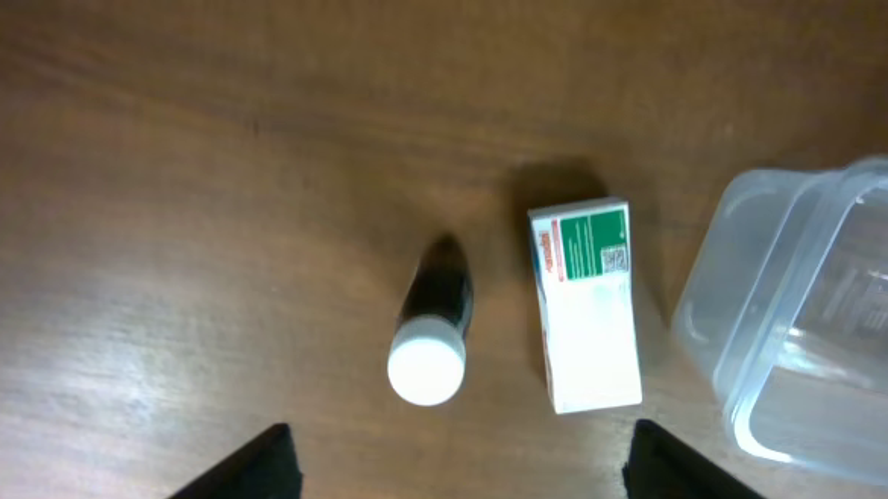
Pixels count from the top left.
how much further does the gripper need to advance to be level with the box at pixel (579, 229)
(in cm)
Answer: 17.0
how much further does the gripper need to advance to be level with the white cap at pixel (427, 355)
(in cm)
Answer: 8.3
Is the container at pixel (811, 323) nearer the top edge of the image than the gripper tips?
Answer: yes
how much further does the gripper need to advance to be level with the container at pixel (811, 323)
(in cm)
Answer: 18.9
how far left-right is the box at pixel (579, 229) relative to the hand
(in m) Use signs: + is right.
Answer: 0.058
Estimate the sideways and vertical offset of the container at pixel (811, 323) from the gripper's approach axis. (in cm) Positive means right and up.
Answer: (21.3, -8.9)
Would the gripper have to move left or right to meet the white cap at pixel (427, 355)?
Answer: left
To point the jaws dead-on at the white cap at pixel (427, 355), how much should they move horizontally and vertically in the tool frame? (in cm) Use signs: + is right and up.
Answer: (-1.5, -3.8)
